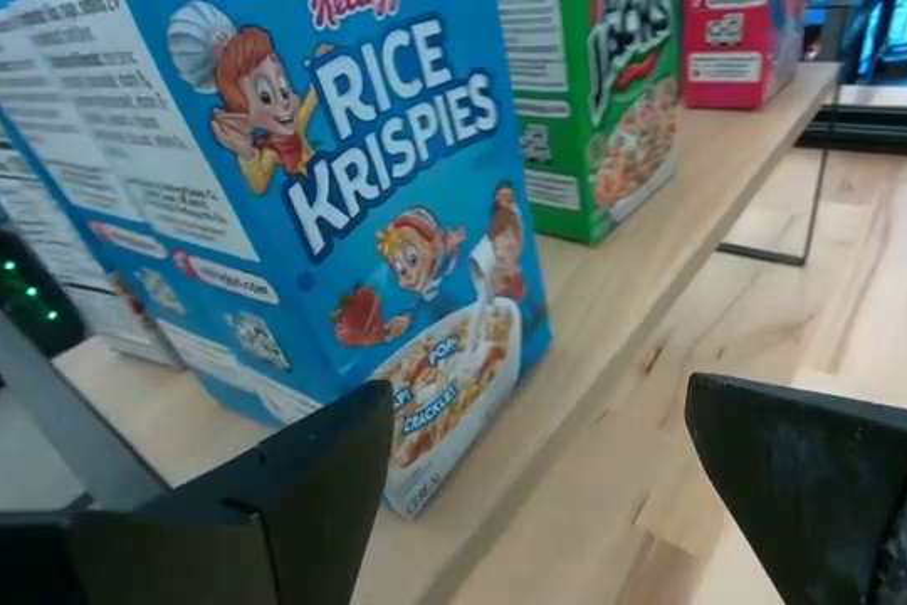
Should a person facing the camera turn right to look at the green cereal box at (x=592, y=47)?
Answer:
no
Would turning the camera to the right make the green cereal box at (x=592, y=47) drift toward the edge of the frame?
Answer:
no
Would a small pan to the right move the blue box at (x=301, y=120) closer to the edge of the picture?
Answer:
yes
